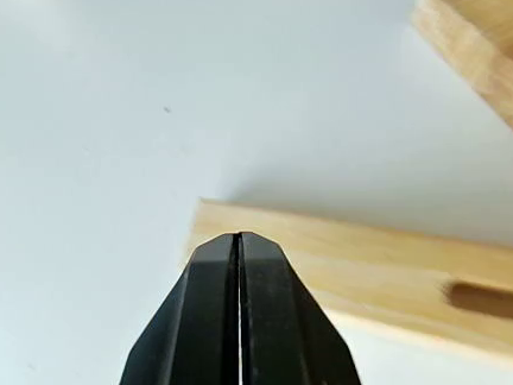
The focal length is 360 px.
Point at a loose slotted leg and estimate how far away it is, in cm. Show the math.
Location: (404, 285)
Opposite edges: (389, 328), (405, 230)
Span in pixels = sqrt((405 - 389)^2 + (328 - 230)^2) = 99 px
Actual span: about 3.2 cm
Depth = focal length * actual span / span in pixels = 360 * 3.2 / 99 = 11.6 cm
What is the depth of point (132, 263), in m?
0.161
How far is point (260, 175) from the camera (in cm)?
16.1
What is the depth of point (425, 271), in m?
0.112
